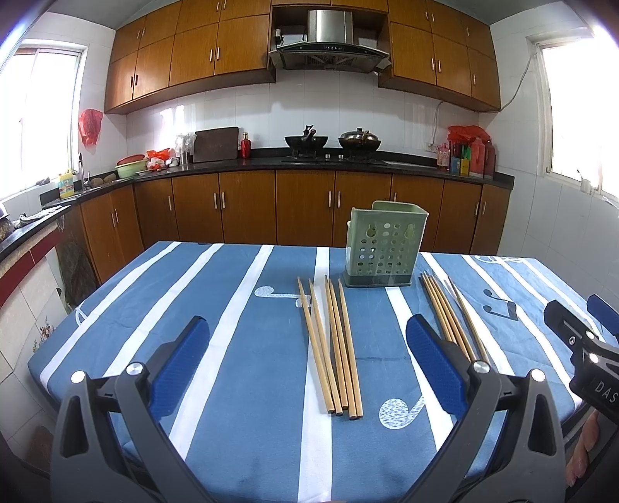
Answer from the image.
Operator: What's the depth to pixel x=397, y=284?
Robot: About 16.6 inches.
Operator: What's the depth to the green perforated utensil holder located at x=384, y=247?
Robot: About 15.3 inches.
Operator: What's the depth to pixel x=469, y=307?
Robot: About 13.8 inches.
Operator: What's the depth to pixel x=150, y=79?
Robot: About 48.6 inches.
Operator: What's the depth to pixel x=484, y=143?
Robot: About 58.8 inches.
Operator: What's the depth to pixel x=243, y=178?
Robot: About 56.7 inches.
